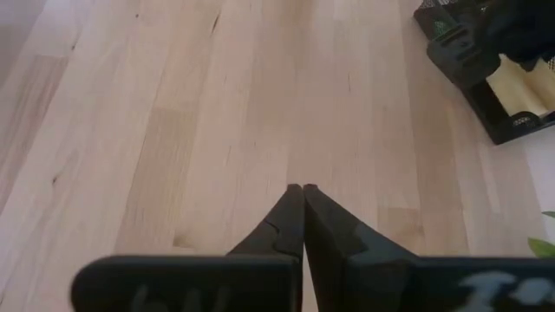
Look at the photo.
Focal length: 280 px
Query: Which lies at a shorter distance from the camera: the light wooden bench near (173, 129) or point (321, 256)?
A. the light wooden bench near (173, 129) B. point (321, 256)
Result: B
